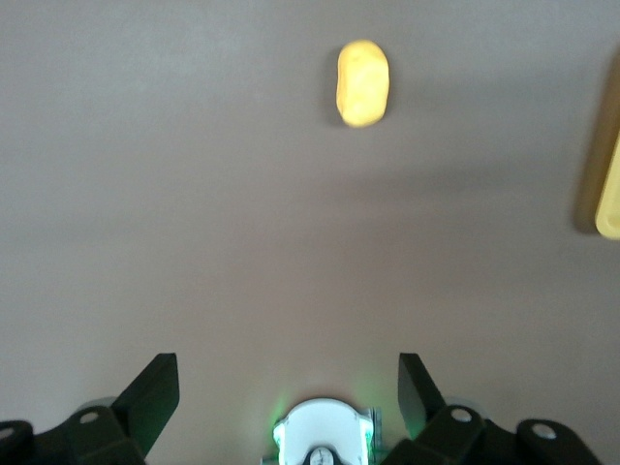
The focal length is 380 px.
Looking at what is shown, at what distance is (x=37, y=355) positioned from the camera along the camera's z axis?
626 mm

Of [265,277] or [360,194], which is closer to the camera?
[360,194]

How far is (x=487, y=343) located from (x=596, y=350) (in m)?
0.18

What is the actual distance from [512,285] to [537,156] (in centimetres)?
19.3

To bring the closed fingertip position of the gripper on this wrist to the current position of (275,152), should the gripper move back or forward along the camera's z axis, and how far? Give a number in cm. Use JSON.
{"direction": "forward", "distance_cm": 32.2}

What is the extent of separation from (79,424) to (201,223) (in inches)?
17.37

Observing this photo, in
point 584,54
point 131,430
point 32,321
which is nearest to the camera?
point 131,430

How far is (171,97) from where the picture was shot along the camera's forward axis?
46.0cm

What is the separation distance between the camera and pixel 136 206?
0.52 meters

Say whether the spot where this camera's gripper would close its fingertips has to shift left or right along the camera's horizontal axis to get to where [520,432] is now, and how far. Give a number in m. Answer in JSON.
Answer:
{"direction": "right", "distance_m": 0.065}

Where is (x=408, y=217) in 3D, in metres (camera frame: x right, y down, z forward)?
(0.131, -0.026, 0.518)

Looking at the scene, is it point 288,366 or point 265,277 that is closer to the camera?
point 265,277

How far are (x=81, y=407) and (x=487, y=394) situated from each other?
0.72 m

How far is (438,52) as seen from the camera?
1.435ft

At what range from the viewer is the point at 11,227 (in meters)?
0.53

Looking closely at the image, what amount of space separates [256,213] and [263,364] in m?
0.27

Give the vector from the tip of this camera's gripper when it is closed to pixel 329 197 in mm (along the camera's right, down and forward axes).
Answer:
(33, -116, 344)

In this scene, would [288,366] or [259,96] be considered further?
[288,366]

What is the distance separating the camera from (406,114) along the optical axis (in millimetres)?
466

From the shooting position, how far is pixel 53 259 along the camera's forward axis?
1.814 feet

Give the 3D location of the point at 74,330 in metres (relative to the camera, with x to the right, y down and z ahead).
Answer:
(-0.388, 0.153, 0.605)

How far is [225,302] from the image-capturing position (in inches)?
22.74

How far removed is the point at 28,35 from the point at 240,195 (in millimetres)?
303

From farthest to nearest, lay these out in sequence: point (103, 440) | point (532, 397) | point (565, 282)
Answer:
1. point (532, 397)
2. point (565, 282)
3. point (103, 440)

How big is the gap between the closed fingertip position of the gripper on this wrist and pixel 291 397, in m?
0.54

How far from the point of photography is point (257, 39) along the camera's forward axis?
43.4cm

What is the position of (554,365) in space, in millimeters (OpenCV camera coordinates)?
(401, 214, 617)
